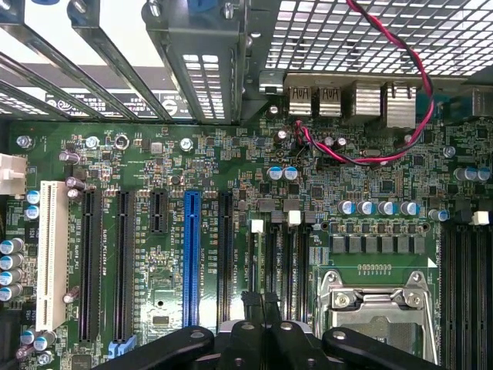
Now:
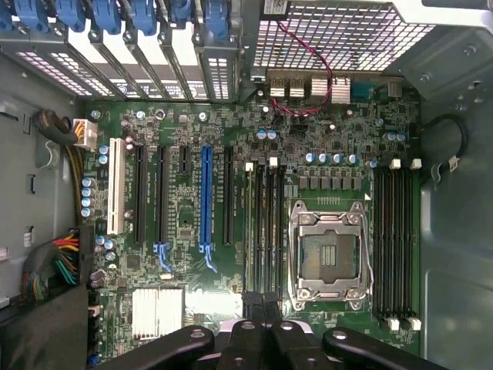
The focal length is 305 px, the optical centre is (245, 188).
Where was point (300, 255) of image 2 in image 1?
hidden
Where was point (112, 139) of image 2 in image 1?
[44, 183]
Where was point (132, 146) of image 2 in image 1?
[76, 193]
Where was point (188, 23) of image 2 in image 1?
out of view
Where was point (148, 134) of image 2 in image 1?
[104, 171]
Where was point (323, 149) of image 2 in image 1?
[367, 192]
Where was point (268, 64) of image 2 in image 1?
[289, 65]
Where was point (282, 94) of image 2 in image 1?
[307, 112]
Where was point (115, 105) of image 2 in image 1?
[54, 128]
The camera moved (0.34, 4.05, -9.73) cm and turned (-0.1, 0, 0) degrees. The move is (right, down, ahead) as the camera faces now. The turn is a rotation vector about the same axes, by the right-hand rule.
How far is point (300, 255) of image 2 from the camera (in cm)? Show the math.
In image 1: hidden, so can't triangulate
Depth by eye ≈ 28.6 cm
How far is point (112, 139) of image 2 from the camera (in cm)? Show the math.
In image 1: (44, 183)
Lens distortion: small
With the camera's turn undone = (44, 183) rotated by (0.1, 0, 0) degrees = (44, 182)
Disparity in x = 44 - 112 = -68 px
Pixels from centre = 44 - 245 = -201 px
Depth = (focal length * move right - pixels from centre * move ahead) / disparity = (305 * 0.34 - (-201) * (-9.73)) / (-68) = (103.7 - 1955.73) / (-68) = -1852.03 / (-68) = 27.2 cm
